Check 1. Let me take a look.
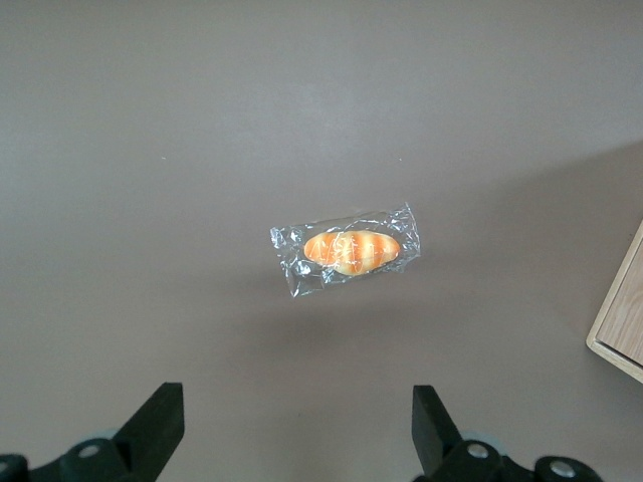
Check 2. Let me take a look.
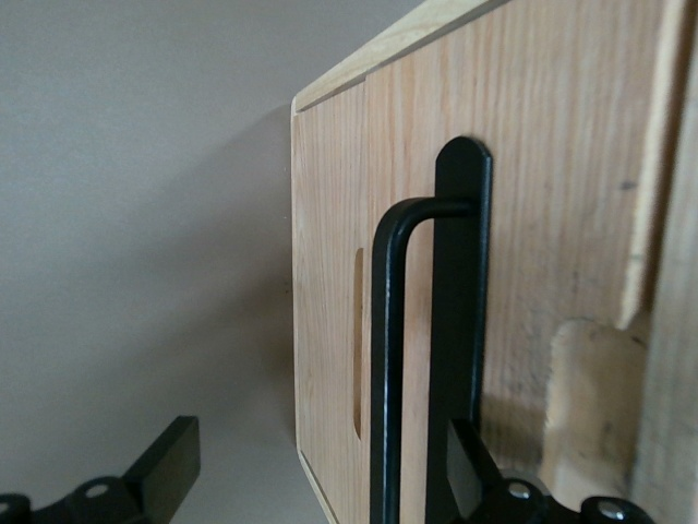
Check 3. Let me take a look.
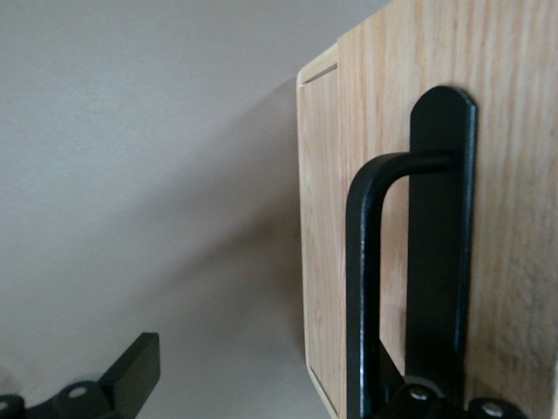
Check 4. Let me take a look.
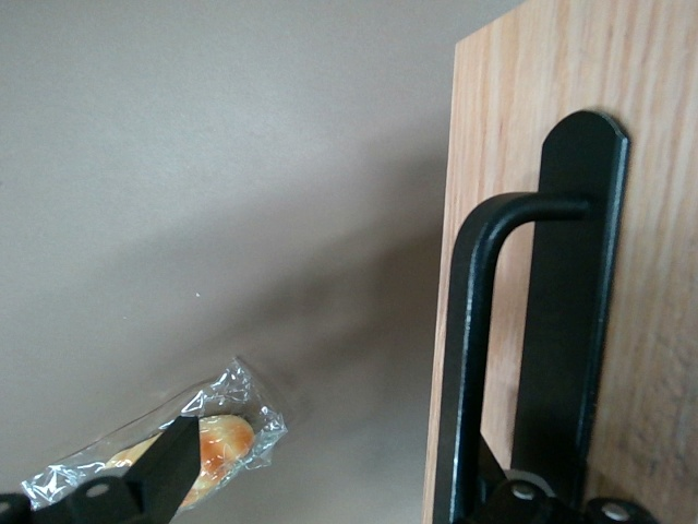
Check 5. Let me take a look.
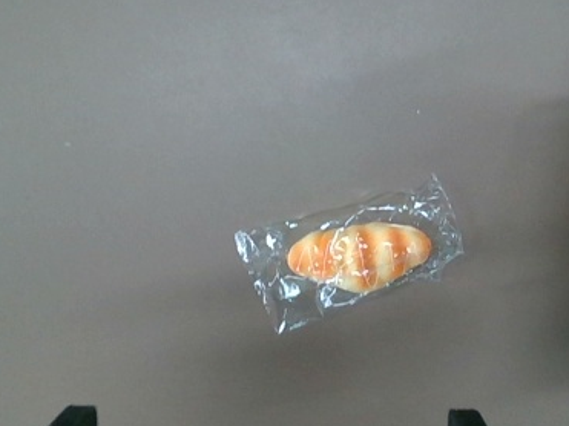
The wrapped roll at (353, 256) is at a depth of 521 millimeters.
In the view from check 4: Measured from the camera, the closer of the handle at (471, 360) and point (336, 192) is the handle at (471, 360).
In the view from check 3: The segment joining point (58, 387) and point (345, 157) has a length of 353 millimeters.
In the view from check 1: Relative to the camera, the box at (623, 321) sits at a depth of 526 millimeters.
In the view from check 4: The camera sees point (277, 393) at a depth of 370 millimeters.
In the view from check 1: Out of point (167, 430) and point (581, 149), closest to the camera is point (167, 430).
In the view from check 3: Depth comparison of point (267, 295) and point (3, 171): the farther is point (267, 295).
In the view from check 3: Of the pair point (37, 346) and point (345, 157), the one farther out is point (37, 346).
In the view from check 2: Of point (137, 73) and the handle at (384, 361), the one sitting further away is point (137, 73).
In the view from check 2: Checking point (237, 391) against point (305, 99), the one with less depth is point (305, 99).
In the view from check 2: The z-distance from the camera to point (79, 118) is 305 millimeters.
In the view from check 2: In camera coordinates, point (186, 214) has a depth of 346 millimeters.
